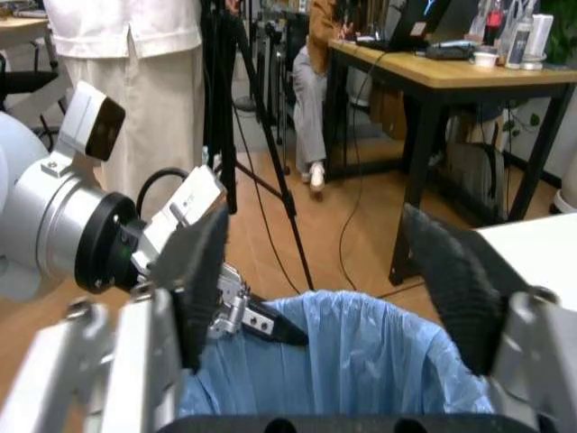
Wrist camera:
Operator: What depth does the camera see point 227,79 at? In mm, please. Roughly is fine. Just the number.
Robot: 760
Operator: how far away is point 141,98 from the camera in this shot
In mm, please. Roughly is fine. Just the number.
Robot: 568
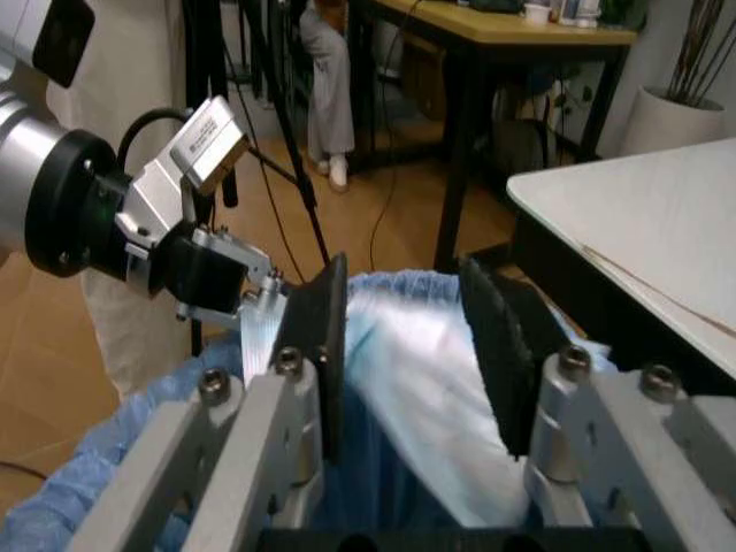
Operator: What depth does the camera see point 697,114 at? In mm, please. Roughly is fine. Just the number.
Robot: 1765
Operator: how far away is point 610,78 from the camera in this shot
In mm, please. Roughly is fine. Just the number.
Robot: 1460
